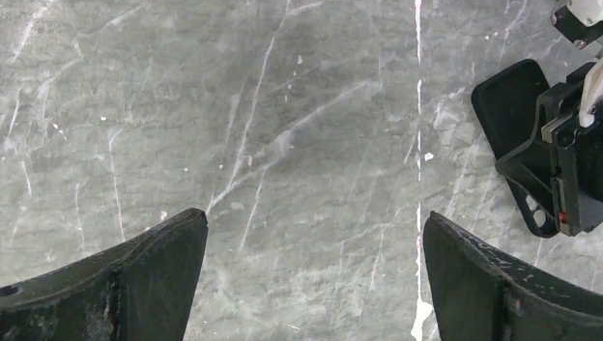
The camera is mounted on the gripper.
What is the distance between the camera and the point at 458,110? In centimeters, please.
About 34.4 cm from the camera.

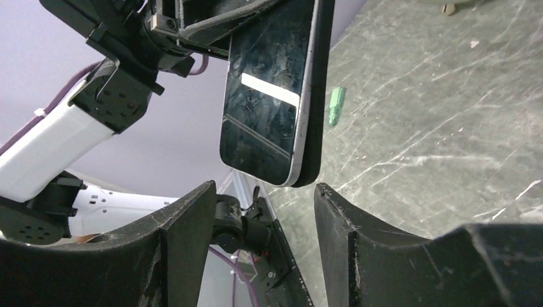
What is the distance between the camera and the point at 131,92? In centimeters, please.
About 27.6 cm from the camera.

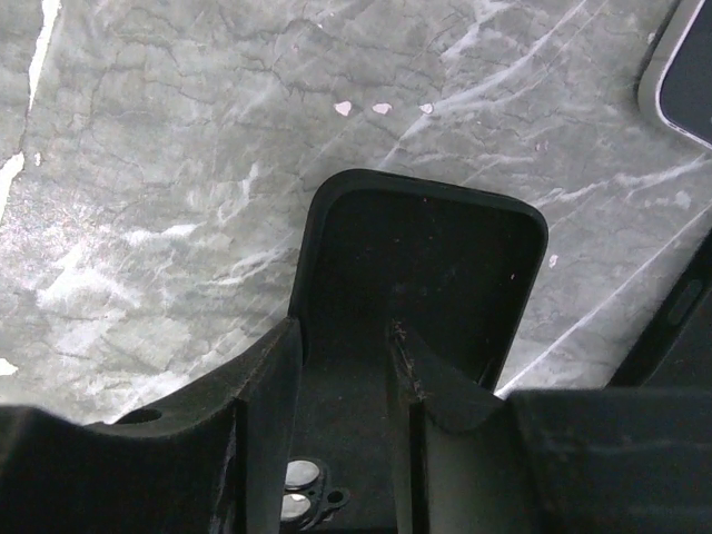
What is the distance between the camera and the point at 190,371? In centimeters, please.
About 15.3 cm from the camera.

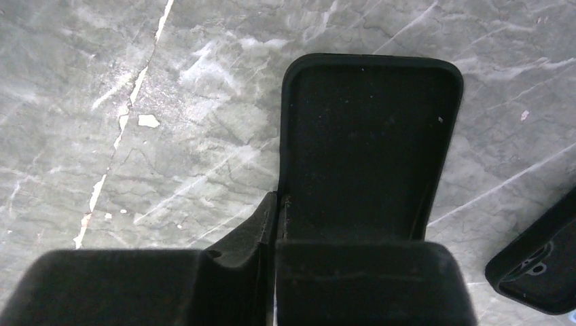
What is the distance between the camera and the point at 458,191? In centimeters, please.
About 16.2 cm from the camera.

